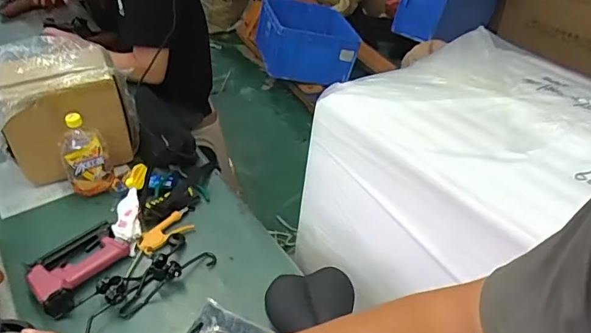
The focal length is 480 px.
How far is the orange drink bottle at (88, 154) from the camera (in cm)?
109.2
